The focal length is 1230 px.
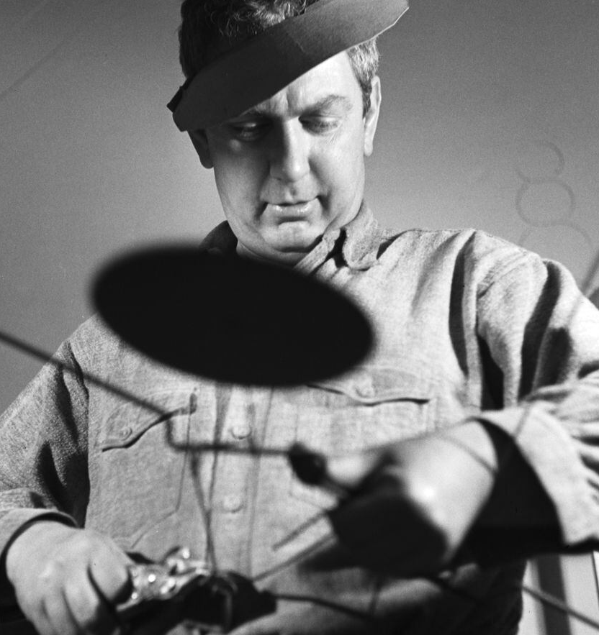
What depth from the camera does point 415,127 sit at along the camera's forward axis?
95cm

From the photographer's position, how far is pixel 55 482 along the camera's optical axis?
0.86 meters

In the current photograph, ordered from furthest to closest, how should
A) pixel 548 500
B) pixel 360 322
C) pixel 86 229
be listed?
pixel 86 229
pixel 360 322
pixel 548 500

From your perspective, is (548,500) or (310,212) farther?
(310,212)

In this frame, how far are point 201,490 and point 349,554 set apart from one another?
122mm

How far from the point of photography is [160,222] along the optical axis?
0.95m

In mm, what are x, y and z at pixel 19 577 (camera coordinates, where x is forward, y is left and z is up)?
(759, 176, -163)

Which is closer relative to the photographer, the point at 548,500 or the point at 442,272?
the point at 548,500

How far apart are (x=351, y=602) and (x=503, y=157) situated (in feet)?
1.33

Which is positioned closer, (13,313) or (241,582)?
(241,582)

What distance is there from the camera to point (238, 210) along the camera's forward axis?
2.88 feet

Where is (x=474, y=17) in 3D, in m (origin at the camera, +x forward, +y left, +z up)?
(1.00, -0.14, 0.24)

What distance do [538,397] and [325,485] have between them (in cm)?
14

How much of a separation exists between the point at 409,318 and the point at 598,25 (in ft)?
1.07

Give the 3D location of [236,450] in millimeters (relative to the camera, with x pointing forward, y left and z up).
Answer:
(785, 40, -85)

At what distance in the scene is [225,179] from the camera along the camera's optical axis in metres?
0.89

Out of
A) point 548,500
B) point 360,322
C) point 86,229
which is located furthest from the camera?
point 86,229

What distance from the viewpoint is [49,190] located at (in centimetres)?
102

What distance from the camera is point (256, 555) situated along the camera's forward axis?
2.39 feet

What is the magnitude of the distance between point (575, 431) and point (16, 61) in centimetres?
62

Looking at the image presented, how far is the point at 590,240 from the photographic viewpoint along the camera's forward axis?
0.90 meters

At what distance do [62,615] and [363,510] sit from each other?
0.66 ft

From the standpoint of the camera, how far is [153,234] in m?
0.95
